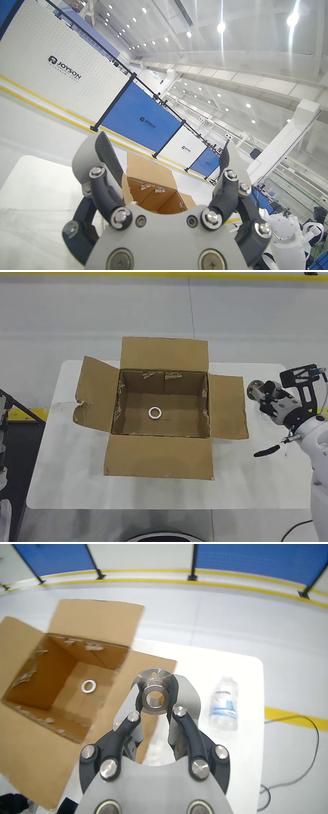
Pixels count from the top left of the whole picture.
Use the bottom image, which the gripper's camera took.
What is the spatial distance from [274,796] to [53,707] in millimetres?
1248

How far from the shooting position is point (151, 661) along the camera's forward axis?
0.29 metres

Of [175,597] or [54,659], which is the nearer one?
[54,659]

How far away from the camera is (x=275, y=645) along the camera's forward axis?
1.11 meters

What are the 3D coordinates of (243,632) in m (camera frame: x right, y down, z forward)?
(0.842, -0.521, 1.218)

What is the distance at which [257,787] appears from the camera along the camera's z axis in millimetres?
299

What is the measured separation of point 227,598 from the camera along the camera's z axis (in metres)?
1.45

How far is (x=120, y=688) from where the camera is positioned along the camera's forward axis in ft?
0.87

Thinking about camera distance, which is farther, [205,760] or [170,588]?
[170,588]

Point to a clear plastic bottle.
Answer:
(225, 704)

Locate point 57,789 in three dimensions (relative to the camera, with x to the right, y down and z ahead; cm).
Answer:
(-18.0, 18.2, 20.3)

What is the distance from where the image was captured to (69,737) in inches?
9.61

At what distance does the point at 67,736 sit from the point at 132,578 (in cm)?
229.5

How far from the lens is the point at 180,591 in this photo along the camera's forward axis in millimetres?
1577

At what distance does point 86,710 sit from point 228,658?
53.5cm

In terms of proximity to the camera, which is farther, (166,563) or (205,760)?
(166,563)

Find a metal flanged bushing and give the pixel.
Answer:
(153, 677)

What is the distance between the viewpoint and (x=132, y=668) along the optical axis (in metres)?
0.28

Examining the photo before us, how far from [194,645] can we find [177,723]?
1232mm
